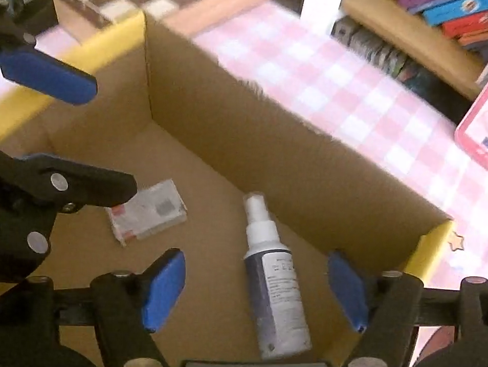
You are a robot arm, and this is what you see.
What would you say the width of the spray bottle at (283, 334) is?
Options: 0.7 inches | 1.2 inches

1.2 inches

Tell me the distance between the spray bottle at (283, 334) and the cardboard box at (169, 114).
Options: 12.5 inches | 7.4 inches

7.4 inches

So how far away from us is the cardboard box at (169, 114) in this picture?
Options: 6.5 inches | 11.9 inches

11.9 inches

